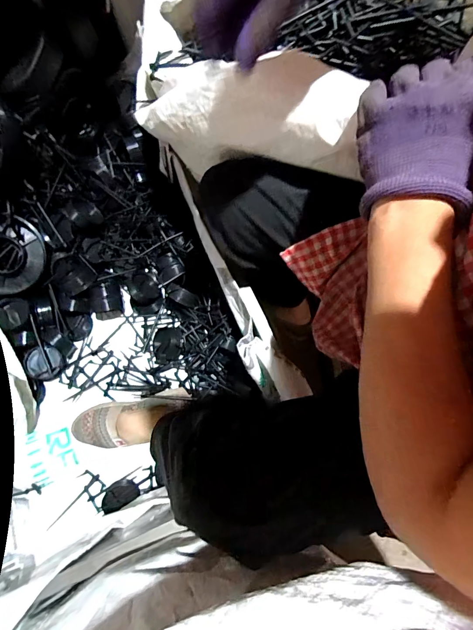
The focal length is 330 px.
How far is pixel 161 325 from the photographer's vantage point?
0.693 metres

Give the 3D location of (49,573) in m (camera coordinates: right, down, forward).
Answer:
(-0.258, 0.357, 0.449)

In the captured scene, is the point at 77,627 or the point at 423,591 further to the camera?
the point at 77,627

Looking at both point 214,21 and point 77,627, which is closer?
point 214,21

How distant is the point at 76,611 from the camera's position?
1.250 feet

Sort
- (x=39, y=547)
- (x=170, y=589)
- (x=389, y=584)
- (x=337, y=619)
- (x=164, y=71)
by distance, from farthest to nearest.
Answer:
(x=39, y=547), (x=164, y=71), (x=170, y=589), (x=389, y=584), (x=337, y=619)

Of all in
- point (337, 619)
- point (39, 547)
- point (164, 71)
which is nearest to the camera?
point (337, 619)

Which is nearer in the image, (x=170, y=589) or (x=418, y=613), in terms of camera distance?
(x=418, y=613)

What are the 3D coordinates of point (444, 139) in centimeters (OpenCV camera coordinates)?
(13.9, -11.8, 21.8)

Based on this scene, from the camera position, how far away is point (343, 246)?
0.393 meters

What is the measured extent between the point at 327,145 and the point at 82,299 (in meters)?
0.545

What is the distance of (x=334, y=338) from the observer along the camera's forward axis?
415mm

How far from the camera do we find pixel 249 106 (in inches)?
13.99

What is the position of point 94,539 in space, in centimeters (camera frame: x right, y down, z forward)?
(-22.1, 35.1, 50.8)

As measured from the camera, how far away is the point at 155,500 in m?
0.540

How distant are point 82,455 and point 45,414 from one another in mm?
109

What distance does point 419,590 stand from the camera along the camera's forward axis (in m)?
0.247

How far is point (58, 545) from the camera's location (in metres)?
0.567

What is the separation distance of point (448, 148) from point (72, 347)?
0.684 meters

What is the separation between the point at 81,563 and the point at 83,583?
25 mm

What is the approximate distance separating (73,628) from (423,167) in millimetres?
573

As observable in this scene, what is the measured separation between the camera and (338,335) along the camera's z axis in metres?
0.419

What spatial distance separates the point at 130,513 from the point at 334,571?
422 mm
